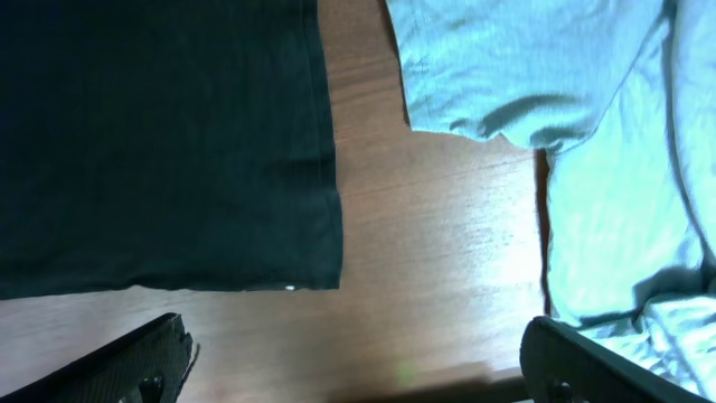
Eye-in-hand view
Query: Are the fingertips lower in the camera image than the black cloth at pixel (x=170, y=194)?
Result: Yes.
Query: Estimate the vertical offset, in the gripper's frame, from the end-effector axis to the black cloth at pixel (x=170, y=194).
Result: Shift 4.2 cm down.
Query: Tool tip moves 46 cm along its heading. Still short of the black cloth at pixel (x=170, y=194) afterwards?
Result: No.
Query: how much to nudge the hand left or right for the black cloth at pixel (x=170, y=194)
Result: Best guess: 14.5 cm to the left.
